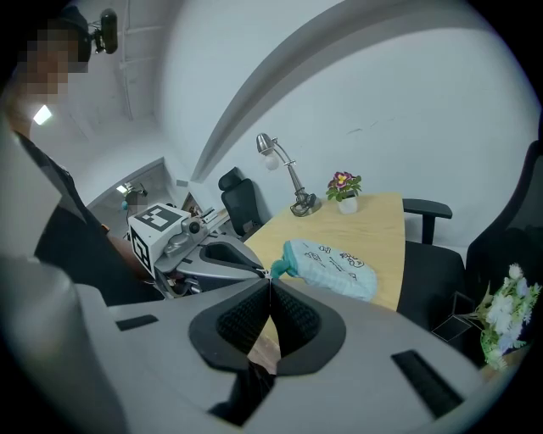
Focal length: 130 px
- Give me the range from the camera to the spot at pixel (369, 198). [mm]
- 445 mm.
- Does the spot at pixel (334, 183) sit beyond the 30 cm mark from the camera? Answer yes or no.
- Yes.
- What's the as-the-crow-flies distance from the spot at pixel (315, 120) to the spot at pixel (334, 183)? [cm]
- 43.6 cm.
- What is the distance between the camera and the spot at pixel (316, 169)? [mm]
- 754 mm.
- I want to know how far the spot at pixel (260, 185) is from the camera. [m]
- 1.162 m.
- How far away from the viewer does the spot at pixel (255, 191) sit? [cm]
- 127.0 cm.
